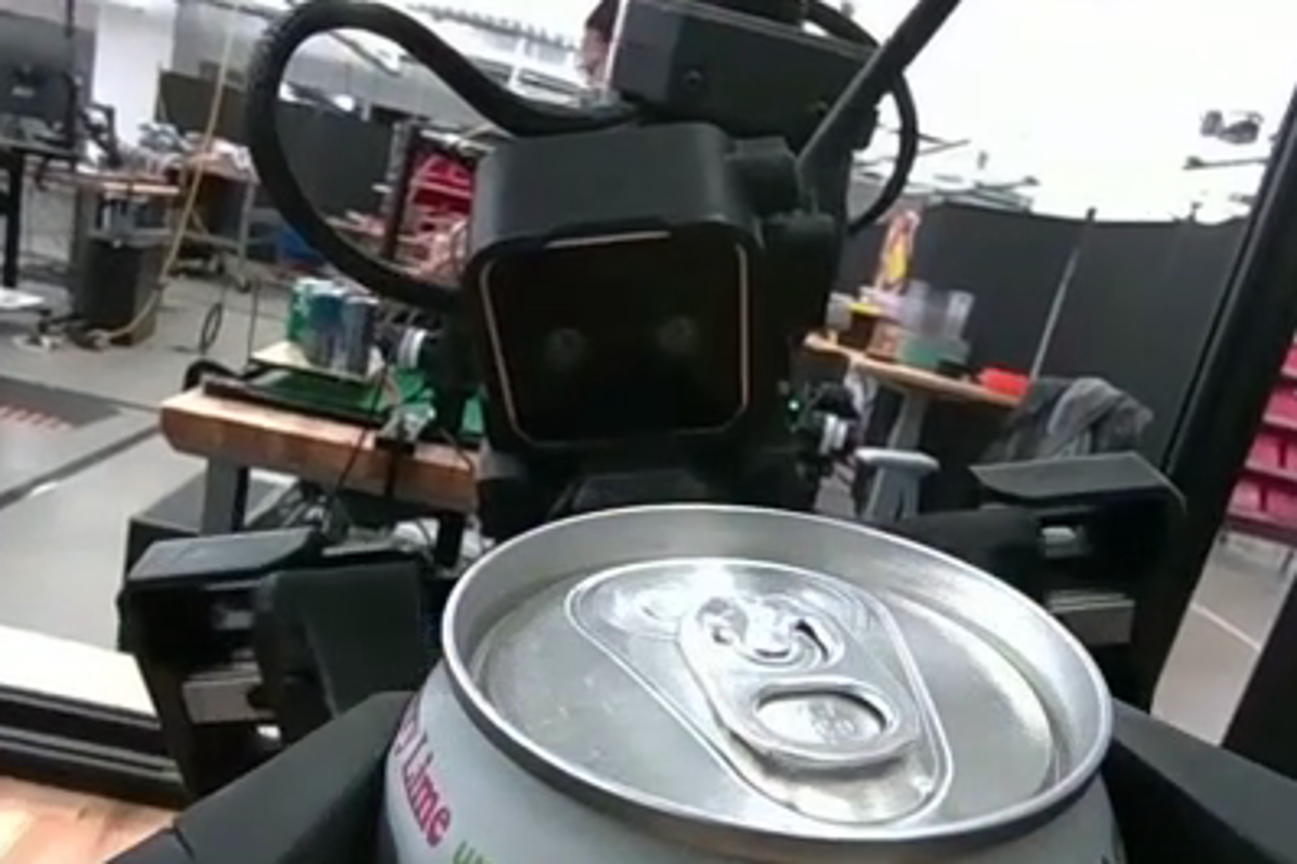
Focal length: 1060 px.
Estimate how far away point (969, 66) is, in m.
4.735
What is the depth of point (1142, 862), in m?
0.085
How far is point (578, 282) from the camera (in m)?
0.172
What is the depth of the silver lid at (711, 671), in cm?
8.7
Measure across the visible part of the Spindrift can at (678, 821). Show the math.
True span ~ 5.8 cm
Endpoints: (389, 821), (1112, 821)
Span in pixels = 1112 - 389 = 723 px
